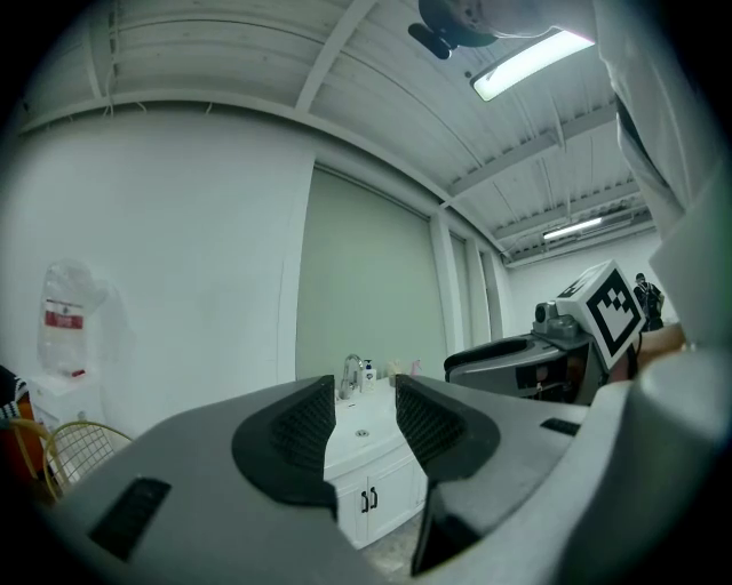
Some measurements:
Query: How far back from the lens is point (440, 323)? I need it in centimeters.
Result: 189.1 centimeters.
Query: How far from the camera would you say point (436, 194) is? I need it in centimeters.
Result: 200.8 centimeters.
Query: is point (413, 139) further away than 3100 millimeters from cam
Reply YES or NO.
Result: NO.
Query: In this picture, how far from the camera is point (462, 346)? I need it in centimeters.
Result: 181.1 centimeters.
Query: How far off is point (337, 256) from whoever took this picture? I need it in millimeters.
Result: 1283 millimeters.
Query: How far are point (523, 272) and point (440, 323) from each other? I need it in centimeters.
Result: 352.4 centimeters.
